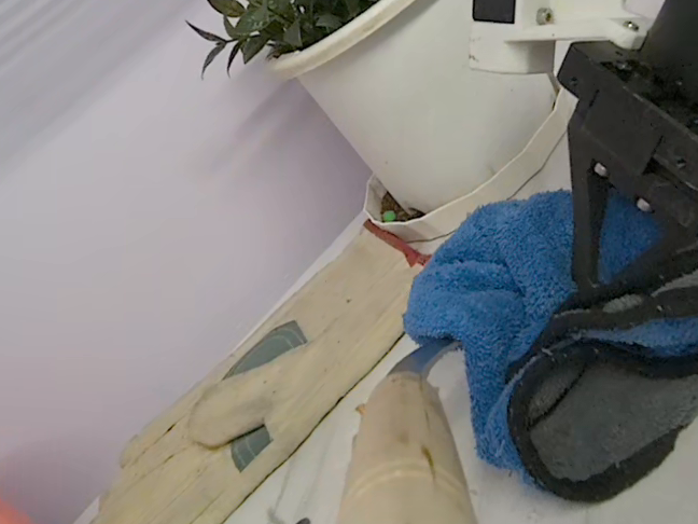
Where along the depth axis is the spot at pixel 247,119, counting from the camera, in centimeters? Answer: 56.3 cm, roughly.
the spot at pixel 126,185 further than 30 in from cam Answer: no
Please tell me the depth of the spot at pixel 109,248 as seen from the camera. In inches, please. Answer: It's 21.2 in away.
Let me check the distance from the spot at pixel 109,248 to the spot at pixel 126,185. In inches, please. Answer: 1.7 in
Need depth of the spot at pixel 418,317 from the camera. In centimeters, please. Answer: That's 30.6 cm.
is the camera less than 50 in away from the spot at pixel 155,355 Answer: yes
